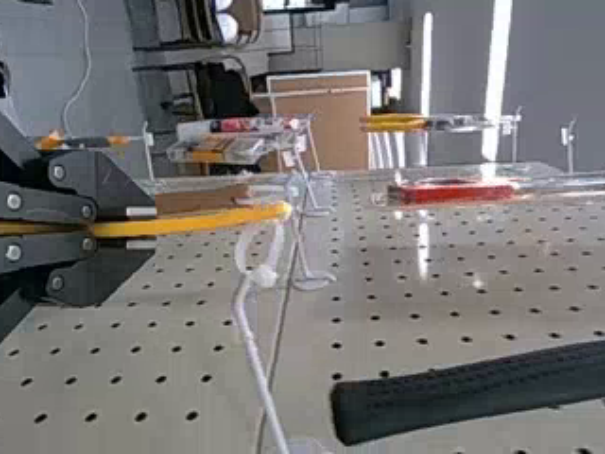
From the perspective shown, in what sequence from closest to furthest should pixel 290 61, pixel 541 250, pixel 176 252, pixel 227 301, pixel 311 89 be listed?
pixel 227 301 → pixel 541 250 → pixel 176 252 → pixel 311 89 → pixel 290 61

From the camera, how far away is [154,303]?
1.130 ft

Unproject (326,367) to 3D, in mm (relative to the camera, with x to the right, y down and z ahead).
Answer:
(15, 88, 257)

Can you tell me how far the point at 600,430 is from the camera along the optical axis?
0.644 feet

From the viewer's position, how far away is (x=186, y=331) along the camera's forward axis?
1.002 ft

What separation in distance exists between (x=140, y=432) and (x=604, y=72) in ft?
8.164

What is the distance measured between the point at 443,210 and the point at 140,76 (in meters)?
3.122

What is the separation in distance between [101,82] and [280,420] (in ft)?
9.245

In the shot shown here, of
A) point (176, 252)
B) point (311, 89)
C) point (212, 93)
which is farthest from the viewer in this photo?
point (311, 89)

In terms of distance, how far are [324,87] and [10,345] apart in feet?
11.181

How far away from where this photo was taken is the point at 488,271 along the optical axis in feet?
1.141

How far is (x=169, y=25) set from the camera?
3.577 metres

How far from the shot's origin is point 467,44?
3.511m

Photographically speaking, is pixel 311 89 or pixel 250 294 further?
pixel 311 89

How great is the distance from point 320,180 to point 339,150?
10.081 feet

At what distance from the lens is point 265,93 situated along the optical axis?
3.523 metres

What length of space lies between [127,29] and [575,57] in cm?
284.2

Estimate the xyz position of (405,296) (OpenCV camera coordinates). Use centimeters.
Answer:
(8.2, 5.5, 32.5)

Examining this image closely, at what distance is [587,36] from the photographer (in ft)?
6.747

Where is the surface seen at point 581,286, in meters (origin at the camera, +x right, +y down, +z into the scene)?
(0.220, 0.047, 0.312)

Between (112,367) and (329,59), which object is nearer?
(112,367)

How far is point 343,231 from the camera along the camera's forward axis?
0.455 m

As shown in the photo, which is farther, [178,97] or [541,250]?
[178,97]
